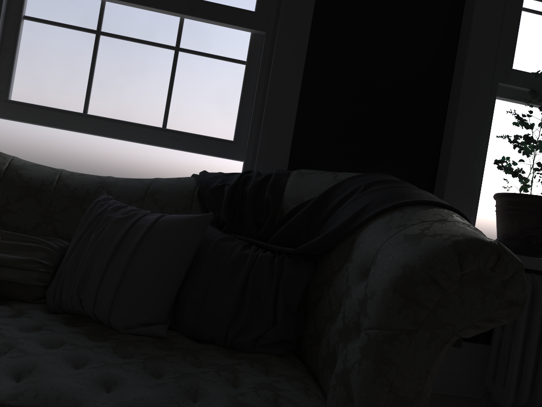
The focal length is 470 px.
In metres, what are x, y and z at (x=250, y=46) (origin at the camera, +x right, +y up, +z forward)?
(-0.12, 0.94, 2.65)

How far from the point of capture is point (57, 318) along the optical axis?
1573 millimetres

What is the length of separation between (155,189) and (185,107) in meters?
0.76

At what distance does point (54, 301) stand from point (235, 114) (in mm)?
1444

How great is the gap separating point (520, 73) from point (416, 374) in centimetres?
238

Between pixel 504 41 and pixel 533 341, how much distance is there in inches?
68.2

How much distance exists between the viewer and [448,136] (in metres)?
2.79

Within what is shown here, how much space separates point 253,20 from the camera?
8.50 feet

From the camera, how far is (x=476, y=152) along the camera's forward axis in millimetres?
2744

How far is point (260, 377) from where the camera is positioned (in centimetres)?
133

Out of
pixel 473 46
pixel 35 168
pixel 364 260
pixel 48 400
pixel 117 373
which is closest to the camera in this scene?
pixel 48 400

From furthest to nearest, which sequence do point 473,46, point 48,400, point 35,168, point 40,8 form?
1. point 473,46
2. point 40,8
3. point 35,168
4. point 48,400

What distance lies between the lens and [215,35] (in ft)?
8.68

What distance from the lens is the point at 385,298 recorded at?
1143 millimetres

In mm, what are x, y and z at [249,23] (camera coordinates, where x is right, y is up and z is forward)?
(-118, 1045, 2587)

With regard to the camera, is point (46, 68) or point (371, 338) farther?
point (46, 68)

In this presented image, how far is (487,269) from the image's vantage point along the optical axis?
1.11 meters

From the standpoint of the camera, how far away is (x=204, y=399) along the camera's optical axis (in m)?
1.17

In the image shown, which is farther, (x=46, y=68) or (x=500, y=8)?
(x=500, y=8)

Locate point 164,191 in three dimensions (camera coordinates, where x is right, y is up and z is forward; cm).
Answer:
(-46, 9, 203)

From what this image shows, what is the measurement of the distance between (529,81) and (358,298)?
7.34 ft

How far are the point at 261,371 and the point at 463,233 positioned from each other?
0.71 m
